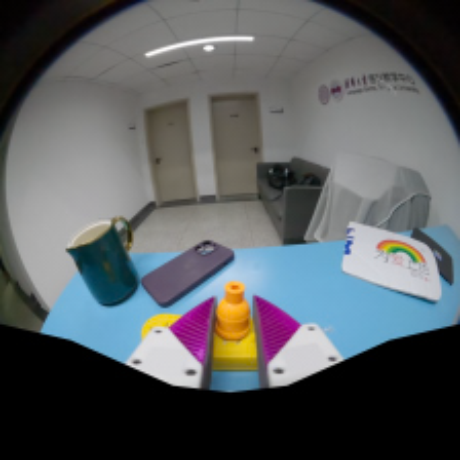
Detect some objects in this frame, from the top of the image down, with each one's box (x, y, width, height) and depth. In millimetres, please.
beige door: [212, 94, 49, 101], 2902 mm
beige door: [146, 103, 51, 100], 3022 mm
grey sofa: [257, 156, 72, 88], 1594 mm
black bag: [269, 164, 27, 25], 2414 mm
black bag: [298, 172, 24, 15], 1899 mm
dark green pitcher: [66, 218, 74, 88], 205 mm
purple smartphone: [142, 240, 92, 66], 263 mm
yellow plastic block: [142, 314, 115, 58], 137 mm
yellow round object: [142, 314, 39, 25], 178 mm

